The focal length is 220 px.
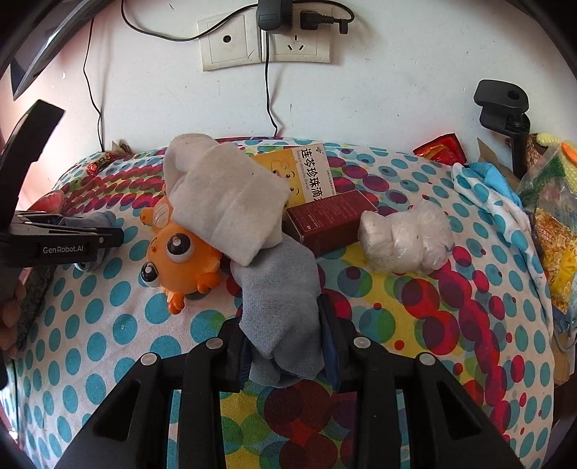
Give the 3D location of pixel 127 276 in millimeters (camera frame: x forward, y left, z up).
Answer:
(150, 135, -26)

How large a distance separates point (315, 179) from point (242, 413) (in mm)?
162

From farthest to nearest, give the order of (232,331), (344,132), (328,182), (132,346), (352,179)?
(344,132) > (352,179) > (328,182) > (132,346) > (232,331)

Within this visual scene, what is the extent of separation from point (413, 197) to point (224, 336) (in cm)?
21.7

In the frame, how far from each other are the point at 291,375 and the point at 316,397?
0.071ft

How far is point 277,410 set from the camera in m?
0.09

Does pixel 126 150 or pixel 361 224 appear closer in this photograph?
pixel 361 224

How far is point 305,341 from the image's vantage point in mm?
91

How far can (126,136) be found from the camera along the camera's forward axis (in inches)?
11.93

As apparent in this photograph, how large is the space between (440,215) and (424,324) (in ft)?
0.24

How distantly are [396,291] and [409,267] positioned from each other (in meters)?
0.02

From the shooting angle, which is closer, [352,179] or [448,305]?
[448,305]

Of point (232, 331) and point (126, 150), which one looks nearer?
point (232, 331)

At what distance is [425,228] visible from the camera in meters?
0.12

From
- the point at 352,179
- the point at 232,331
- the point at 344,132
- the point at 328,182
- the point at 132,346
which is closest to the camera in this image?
the point at 232,331

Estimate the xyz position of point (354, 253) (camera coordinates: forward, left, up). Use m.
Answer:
(0.159, -0.049, -0.006)

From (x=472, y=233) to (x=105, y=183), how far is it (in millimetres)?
502

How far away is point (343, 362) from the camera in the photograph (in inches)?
2.69

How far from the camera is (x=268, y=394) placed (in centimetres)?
9.9

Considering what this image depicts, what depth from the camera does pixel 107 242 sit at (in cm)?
14.7

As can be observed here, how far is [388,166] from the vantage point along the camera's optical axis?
243 millimetres

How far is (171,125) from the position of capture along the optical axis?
28.9 centimetres

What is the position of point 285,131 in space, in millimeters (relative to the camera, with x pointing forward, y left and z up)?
(287, 4, 162)
